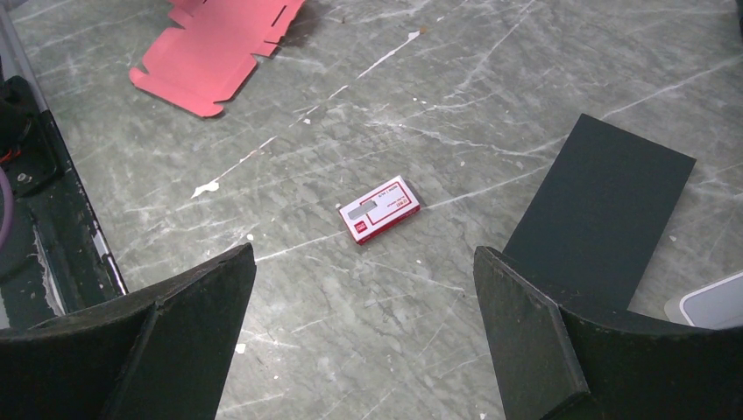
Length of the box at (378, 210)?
I make the box at (378, 210) about 0.068 meters.
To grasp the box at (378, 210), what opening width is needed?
It measures about 0.039 meters.
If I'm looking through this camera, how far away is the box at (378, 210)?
Approximately 0.359 meters.
